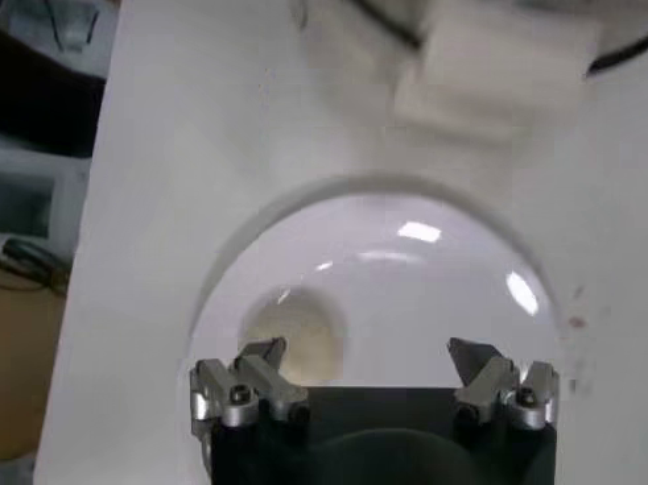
[request] Estimate the camera's range to the point at x=599, y=185. In cm, please. Digits only.
[reply] 39.4
[request] Which one is more distant from the lens: the point at x=46, y=66 or the plate at x=450, y=265?
[reply] point at x=46, y=66
[request] From the camera's point of view, is the baozi at x=296, y=336 more than 18 cm away? True or false?
[reply] True.
[request] How long would a straight line from the baozi at x=296, y=336 to the plate at x=450, y=265 be, in cm? Digits only.
[reply] 14.6
[request] Range to the point at x=445, y=311, in cm? Digits only.
[reply] 37.2
[request] Can you tell how far the point at x=70, y=175 is from the camera, in cm? Digits only.
[reply] 86.9
[request] The point at x=382, y=425: more than 24 cm from the lens or not? True or false?
[reply] False.
